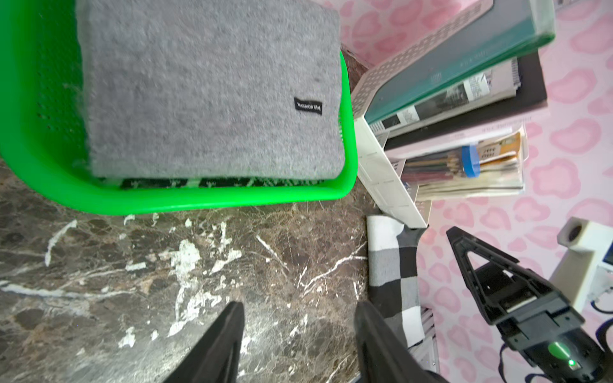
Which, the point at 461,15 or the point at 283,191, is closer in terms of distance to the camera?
the point at 283,191

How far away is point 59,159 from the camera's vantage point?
0.508 feet

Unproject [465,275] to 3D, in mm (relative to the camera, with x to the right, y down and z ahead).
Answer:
(202, 97, 262)

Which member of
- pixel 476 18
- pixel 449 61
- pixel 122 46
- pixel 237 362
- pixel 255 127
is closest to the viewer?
pixel 237 362

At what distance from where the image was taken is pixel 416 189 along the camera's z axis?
1.709ft

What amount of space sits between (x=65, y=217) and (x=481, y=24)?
23.30 inches

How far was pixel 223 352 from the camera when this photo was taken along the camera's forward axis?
0.230 feet

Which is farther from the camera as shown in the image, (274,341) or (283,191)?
(274,341)

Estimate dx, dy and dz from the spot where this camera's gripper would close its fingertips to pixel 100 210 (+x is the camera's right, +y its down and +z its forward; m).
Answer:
(-0.145, -0.037, 0.060)

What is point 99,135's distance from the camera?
15.2 centimetres

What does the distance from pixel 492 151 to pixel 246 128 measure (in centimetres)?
53.5

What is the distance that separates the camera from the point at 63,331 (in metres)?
0.200

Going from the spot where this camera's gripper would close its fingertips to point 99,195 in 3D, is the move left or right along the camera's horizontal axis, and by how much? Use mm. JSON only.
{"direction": "left", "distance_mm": 145}

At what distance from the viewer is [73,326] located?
8.06 inches

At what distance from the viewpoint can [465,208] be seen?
0.645 meters

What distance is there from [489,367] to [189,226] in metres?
0.839

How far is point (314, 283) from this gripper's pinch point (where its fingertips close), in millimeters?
319

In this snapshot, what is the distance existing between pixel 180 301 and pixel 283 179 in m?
0.189

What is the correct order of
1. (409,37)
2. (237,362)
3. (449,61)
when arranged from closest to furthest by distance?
(237,362) < (449,61) < (409,37)

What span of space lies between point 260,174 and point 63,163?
0.156m

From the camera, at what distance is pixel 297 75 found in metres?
0.273

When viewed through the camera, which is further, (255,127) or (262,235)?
(262,235)

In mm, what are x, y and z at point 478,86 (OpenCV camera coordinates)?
(272, -149, 326)

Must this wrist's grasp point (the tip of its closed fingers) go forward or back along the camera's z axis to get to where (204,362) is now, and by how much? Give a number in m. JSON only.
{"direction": "back", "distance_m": 0.034}

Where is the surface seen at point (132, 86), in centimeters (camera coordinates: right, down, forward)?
(-12.4, -7.3, 16.0)

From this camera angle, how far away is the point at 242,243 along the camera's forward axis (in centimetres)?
31.9

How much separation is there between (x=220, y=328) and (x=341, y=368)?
0.445m
